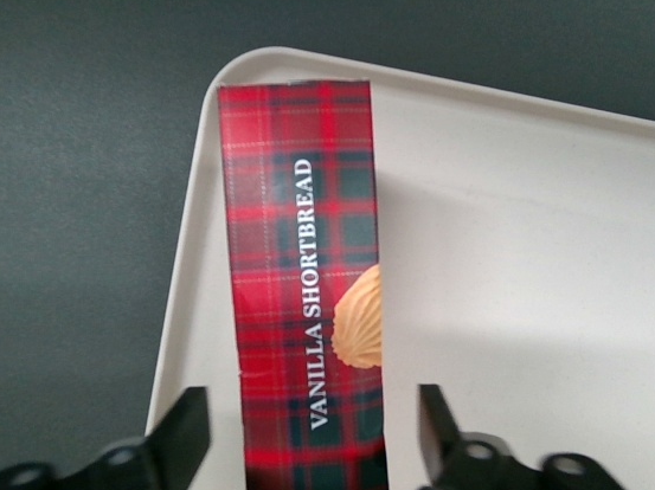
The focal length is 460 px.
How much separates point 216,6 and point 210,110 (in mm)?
53

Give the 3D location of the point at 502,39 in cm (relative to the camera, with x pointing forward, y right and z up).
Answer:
(23.0, 8.9, 10.4)

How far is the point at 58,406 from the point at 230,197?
6.34 inches

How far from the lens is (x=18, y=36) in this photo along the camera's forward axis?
0.714 feet

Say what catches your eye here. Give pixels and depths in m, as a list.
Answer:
- red cookie box (299, 195): 0.120 m
- cream tray (530, 255): 0.226 m

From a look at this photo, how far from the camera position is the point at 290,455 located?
0.12 m

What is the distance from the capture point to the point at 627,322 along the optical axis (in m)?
0.23

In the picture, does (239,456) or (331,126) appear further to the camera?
(239,456)

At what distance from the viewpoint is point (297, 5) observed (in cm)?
22.5

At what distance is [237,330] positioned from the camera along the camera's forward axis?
0.390 feet

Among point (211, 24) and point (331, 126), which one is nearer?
point (331, 126)

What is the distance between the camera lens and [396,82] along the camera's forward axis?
222 mm

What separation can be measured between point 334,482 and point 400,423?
0.361ft

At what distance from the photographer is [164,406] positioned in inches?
8.31

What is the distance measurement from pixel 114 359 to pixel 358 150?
16.3 cm

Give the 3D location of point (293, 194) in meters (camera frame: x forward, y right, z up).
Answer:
(0.120, -0.009, 0.013)

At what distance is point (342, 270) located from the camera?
11.9 cm
